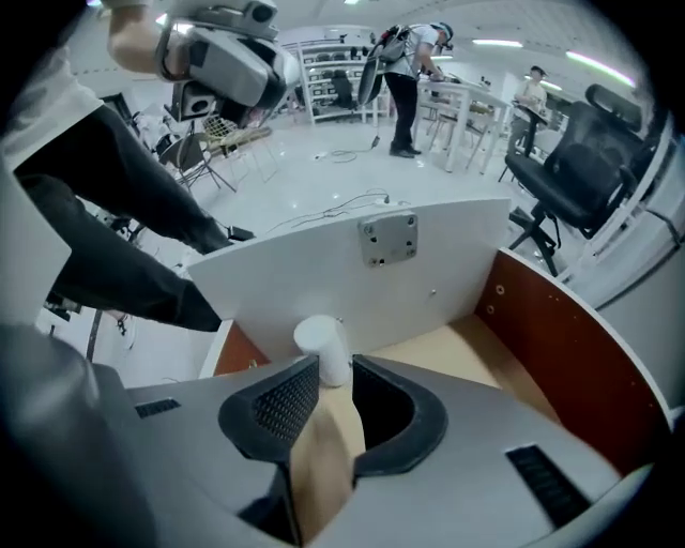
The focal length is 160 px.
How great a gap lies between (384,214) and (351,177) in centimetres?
132.9

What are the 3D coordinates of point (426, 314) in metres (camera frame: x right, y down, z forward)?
(0.096, 0.044, 0.165)

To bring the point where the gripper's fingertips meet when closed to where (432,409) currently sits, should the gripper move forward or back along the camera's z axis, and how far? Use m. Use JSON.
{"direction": "back", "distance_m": 0.061}

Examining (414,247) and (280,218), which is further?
(280,218)

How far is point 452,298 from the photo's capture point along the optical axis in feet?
0.528

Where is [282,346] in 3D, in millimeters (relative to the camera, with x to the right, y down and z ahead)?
(-59, 73, 153)

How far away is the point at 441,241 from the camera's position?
121mm

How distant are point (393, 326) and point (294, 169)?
1.688 meters

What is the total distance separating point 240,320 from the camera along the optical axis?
0.415 ft

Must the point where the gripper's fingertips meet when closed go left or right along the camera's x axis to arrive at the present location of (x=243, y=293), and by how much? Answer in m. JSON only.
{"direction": "left", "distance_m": 0.067}

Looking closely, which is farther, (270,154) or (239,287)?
(270,154)

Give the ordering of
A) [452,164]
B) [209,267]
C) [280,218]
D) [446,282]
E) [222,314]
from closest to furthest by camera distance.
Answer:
[209,267] < [222,314] < [446,282] < [280,218] < [452,164]

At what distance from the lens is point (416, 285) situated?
140 millimetres

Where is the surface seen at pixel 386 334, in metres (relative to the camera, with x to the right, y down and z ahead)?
(0.052, 0.066, 0.170)

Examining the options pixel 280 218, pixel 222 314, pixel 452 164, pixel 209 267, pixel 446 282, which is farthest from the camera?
pixel 452 164

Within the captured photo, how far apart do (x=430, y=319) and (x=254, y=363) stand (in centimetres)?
19.6

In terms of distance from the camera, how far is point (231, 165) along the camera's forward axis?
1790mm

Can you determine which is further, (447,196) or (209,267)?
(447,196)

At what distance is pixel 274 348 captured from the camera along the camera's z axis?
0.503 feet

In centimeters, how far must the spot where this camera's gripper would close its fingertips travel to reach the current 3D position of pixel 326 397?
8.6

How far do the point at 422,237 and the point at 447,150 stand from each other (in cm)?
249.9

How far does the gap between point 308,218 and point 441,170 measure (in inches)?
53.02

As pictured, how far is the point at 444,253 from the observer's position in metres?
0.128

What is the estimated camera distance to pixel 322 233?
0.102m

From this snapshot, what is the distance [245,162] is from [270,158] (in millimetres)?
435

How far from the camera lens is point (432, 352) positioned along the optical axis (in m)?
0.161

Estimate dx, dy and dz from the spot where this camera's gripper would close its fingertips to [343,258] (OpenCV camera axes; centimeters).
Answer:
(0.9, -6.4, 0.7)
